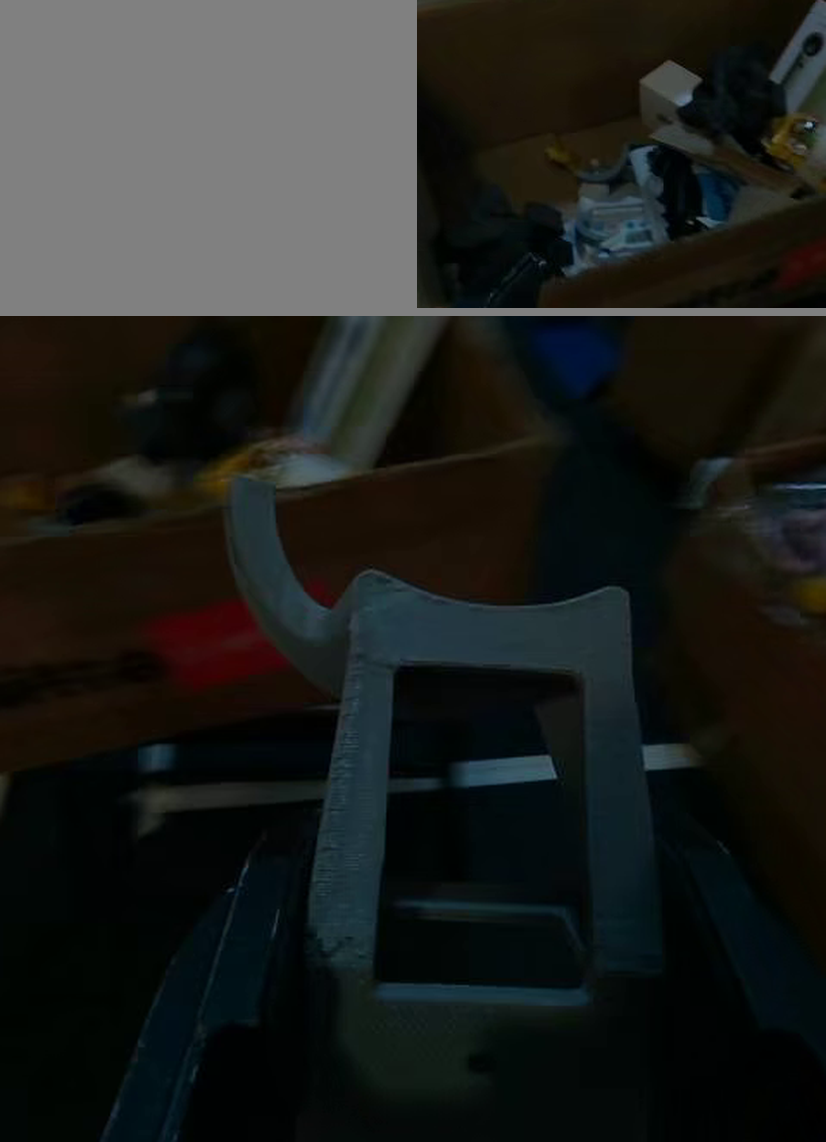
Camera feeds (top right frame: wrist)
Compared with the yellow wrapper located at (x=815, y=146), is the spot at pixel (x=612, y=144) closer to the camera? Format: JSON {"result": false}
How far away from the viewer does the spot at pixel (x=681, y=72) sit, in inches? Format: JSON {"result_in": 23.6}
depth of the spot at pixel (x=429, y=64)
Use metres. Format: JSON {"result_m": 0.522}
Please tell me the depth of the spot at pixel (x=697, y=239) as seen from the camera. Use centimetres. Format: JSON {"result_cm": 31.6}
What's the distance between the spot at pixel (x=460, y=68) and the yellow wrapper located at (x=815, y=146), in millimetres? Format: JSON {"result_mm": 327}
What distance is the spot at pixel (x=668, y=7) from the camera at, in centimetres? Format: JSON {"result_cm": 57.7}
